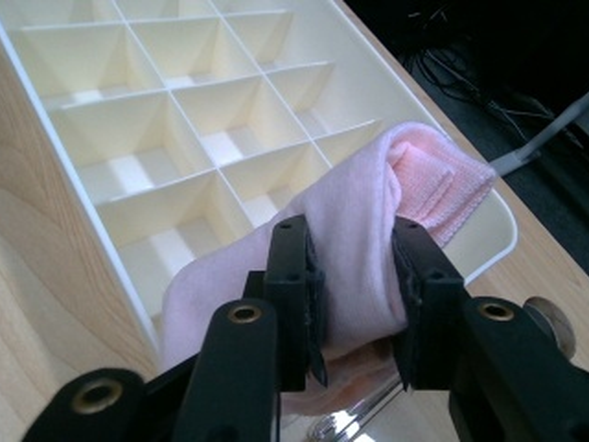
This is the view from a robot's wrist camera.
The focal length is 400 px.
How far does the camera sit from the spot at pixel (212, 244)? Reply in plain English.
The camera's distance to the spot at pixel (212, 244) comes out to 23.9 centimeters.
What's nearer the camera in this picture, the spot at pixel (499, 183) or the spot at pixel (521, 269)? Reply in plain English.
Of the spot at pixel (499, 183) and the spot at pixel (521, 269), nearest the camera position is the spot at pixel (521, 269).
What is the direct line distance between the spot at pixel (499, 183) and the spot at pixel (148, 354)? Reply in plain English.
The straight-line distance between the spot at pixel (499, 183) and the spot at pixel (148, 354) is 32.1 centimeters.
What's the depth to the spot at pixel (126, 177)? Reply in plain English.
The depth of the spot at pixel (126, 177) is 24.2 centimeters.
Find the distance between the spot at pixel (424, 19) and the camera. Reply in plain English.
The spot at pixel (424, 19) lies at roughly 146.4 centimeters from the camera.
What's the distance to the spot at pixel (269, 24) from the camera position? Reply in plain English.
Relative to the camera, the spot at pixel (269, 24) sits at a depth of 29.2 centimeters.
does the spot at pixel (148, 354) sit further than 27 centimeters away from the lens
No.
